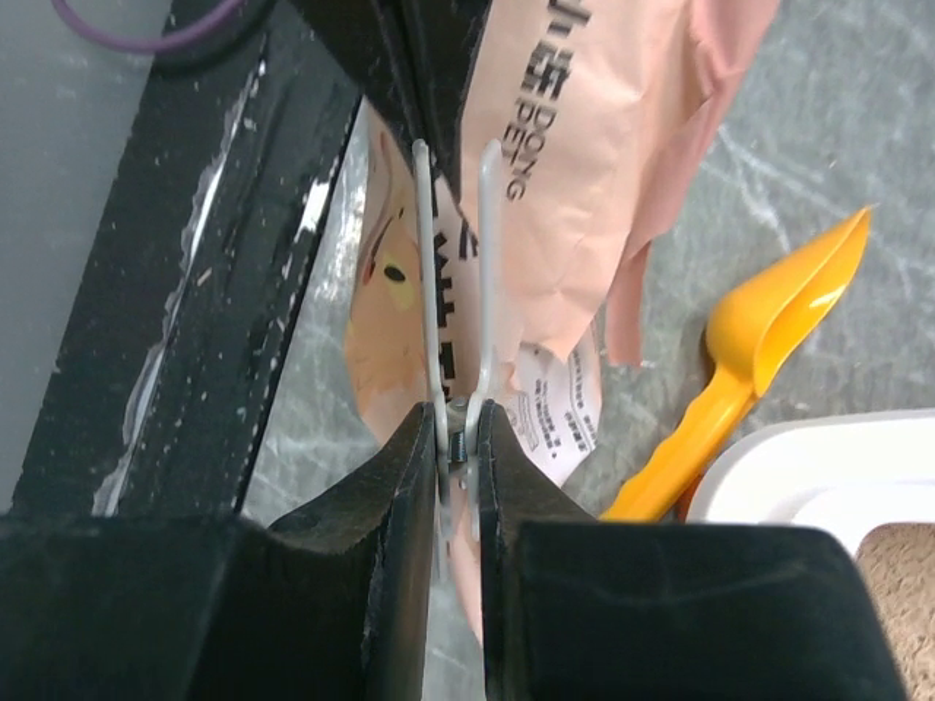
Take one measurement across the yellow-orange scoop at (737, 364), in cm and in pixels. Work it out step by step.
True size ≈ 4.5 cm
Edge pixels: (706, 340), (766, 388)
Size in pixels = √((766 − 706)² + (388 − 340)²) = 77 px
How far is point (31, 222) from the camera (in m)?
0.319
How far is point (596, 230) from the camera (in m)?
0.206
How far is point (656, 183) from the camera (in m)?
0.200
